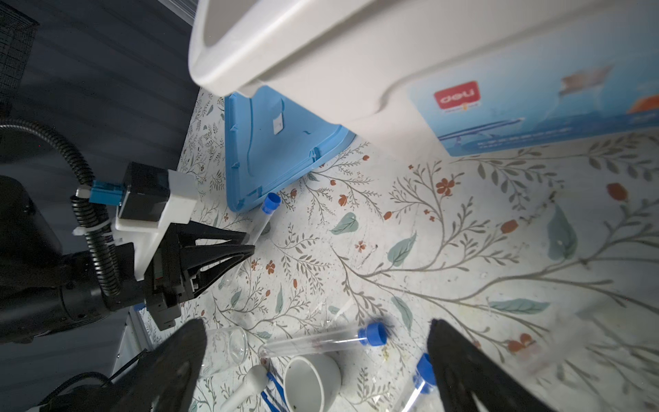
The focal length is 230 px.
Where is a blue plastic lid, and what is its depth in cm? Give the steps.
Position in the image: (374, 332)
Edges: (361, 337), (386, 332)
Size in the image = sqrt((386 - 361)^2 + (337 - 332)^2) = 25 px
Actual size: about 2.0 cm
Depth = focal length * actual size / size in the image = 230 * 2.0 / 25 = 18.4 cm
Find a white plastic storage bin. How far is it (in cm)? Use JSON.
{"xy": [369, 62], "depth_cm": 7.8}
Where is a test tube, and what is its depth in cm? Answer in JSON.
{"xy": [348, 338], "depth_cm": 21.0}
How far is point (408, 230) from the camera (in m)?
0.194
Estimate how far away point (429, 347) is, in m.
0.097
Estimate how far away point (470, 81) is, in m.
0.087
